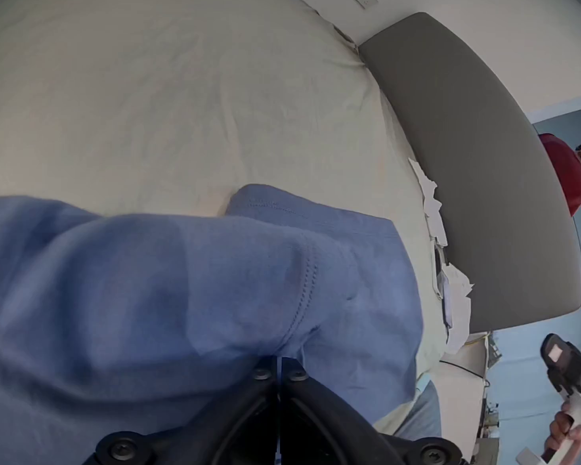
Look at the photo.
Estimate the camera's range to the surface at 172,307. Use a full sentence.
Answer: Looking through the camera, the surface at 172,307 is about 7.8 cm away.
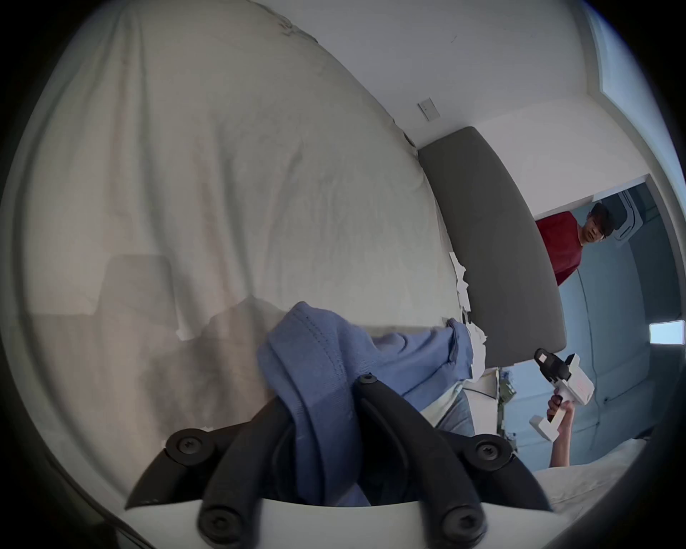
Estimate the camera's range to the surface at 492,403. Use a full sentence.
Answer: Looking through the camera, the surface at 492,403 is about 69.7 cm away.
